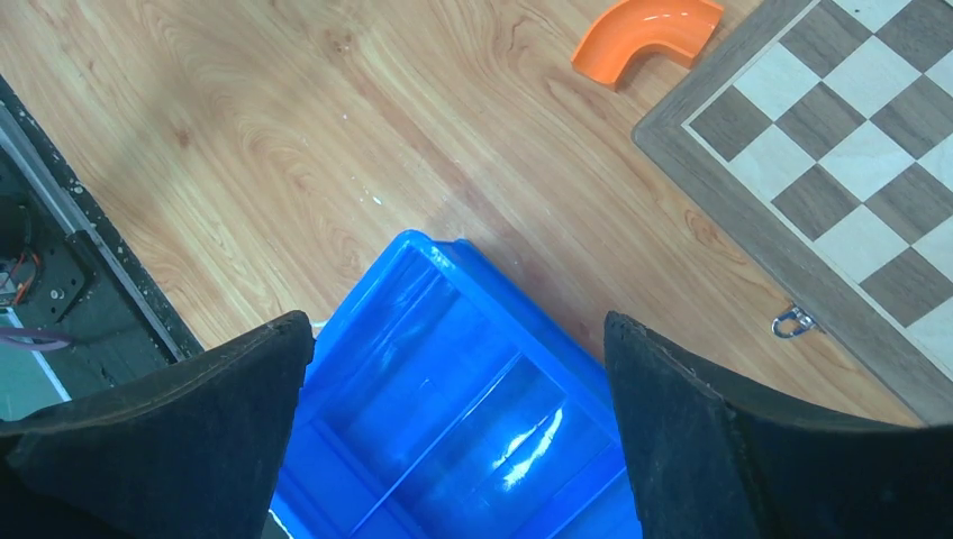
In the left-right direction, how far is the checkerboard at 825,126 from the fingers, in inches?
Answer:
7.6 in right.
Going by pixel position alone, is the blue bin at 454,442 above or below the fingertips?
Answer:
Below.
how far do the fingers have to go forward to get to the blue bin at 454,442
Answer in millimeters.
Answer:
43 mm.
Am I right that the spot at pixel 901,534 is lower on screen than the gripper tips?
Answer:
Yes.
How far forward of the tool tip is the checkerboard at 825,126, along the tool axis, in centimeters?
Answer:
13.9 cm.
